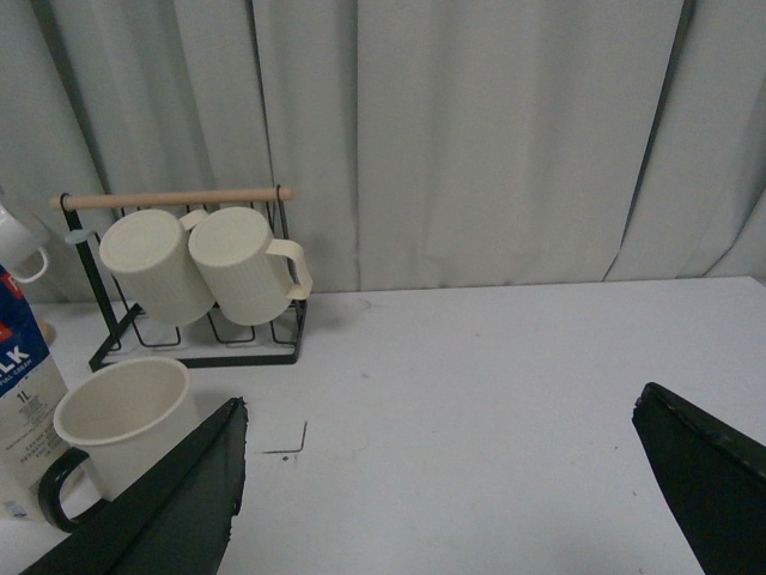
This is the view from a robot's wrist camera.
Prompt: The small white mug near (145,252), left or right of the fingertips, and how much?
Response: 223 mm to the left

Prompt: sideways offset the cup near (237,256) vs gripper
Response: 139 mm to the left

